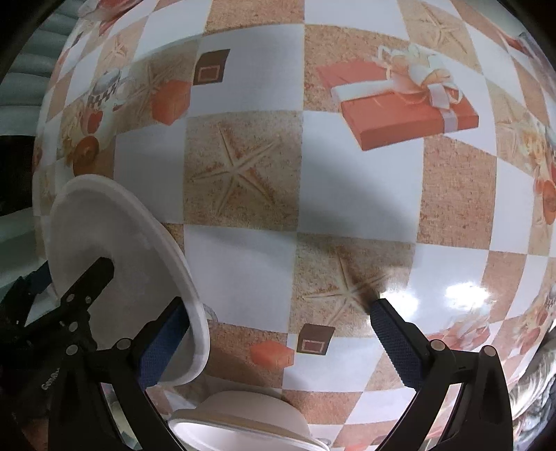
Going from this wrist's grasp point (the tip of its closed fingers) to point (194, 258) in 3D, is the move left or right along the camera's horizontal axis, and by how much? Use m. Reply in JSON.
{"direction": "left", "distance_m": 0.054}

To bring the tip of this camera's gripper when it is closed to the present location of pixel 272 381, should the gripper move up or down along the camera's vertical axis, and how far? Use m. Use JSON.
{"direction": "down", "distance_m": 0.082}

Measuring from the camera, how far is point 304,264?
0.12 meters

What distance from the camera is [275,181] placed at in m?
0.11

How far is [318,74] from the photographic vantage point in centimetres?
8.9

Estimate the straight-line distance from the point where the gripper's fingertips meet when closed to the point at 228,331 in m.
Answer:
0.05

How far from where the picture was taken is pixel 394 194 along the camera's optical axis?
99 millimetres

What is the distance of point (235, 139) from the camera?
0.341 ft

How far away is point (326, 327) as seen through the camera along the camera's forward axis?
12.3 cm

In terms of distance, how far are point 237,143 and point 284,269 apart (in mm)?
72

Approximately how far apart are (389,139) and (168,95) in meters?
0.13

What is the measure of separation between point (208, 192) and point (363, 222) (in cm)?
8.4

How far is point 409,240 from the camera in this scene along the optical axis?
0.10m

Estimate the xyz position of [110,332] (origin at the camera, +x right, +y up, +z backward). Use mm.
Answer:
(-147, -86, -128)

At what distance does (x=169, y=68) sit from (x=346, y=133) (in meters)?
0.12

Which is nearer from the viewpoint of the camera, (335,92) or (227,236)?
(335,92)

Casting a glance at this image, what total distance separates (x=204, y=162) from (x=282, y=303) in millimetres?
92

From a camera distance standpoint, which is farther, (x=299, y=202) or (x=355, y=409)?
(x=355, y=409)

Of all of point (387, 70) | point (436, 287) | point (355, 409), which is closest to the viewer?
point (387, 70)

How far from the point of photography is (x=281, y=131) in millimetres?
100

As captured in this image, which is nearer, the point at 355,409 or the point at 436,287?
the point at 436,287

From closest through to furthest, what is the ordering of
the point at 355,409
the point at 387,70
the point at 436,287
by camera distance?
1. the point at 387,70
2. the point at 436,287
3. the point at 355,409

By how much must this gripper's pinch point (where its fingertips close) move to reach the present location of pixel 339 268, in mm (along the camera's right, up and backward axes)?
(31, 18, 17)

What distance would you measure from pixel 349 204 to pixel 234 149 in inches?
2.61

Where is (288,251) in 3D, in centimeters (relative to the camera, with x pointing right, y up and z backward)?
(0.4, -0.9, -11.4)

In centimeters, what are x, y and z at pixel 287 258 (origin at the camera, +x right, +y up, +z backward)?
(0.4, -1.3, -11.5)

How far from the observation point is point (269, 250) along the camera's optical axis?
0.379ft
